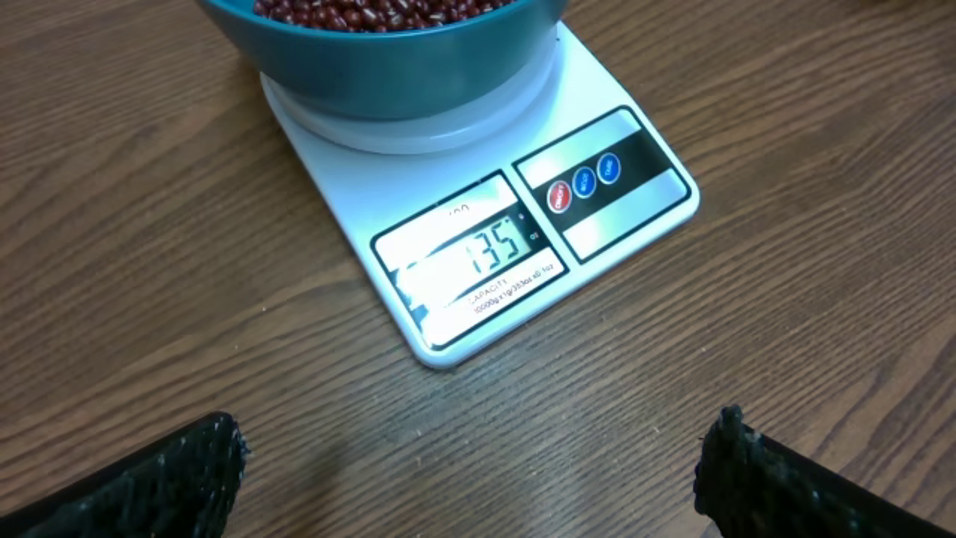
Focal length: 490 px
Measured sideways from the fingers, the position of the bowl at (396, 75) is 27 mm left.
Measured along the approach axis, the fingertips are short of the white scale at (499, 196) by 137 mm.
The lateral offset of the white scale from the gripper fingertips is 9 mm right.
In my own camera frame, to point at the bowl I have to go up.
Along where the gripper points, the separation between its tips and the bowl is 100 mm.
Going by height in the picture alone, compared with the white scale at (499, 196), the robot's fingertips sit lower.
